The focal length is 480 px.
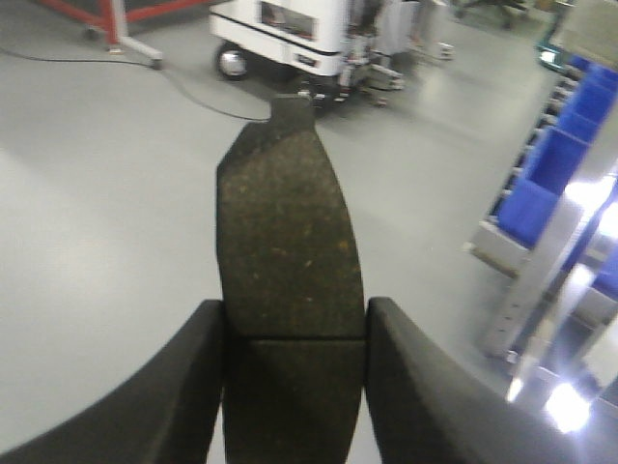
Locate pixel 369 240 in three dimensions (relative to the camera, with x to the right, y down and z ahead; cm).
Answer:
(24.9, 10.0, 165.0)

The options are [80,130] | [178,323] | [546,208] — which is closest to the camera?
[546,208]

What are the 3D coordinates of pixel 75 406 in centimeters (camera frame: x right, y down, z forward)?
(-50.8, 44.7, 110.2)

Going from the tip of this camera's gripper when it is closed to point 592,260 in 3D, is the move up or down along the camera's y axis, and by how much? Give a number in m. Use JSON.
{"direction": "down", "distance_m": 0.059}

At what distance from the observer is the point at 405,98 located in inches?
99.53

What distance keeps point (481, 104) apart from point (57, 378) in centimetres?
231.4

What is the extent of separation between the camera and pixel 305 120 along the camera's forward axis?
0.119 m

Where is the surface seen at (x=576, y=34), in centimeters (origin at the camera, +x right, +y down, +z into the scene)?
(50.4, -31.9, 86.4)

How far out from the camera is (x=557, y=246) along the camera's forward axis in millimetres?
962

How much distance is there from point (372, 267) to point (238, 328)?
146.9cm

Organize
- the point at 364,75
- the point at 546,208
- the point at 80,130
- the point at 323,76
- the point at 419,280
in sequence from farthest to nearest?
the point at 364,75 > the point at 323,76 > the point at 80,130 > the point at 419,280 > the point at 546,208

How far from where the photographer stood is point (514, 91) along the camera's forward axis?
8.979ft

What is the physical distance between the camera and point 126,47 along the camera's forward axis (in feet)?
8.499

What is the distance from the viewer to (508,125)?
242.0cm

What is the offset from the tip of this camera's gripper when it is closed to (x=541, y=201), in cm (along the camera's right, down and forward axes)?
(53.8, -5.2, 94.0)

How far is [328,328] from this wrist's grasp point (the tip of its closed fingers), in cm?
1.3

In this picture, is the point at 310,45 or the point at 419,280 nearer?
the point at 419,280

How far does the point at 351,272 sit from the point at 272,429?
0.135 feet

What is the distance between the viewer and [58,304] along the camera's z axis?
1309 millimetres

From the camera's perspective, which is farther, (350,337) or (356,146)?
(356,146)

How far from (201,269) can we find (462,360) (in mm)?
790

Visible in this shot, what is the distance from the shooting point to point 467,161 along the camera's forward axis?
6.938 feet

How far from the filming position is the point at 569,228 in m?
0.932

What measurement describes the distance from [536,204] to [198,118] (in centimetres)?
149.8

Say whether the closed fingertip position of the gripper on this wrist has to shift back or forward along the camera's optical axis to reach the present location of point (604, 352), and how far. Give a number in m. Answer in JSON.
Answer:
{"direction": "forward", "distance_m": 0.450}

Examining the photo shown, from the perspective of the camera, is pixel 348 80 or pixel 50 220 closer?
pixel 50 220

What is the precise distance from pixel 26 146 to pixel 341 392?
205.7 centimetres
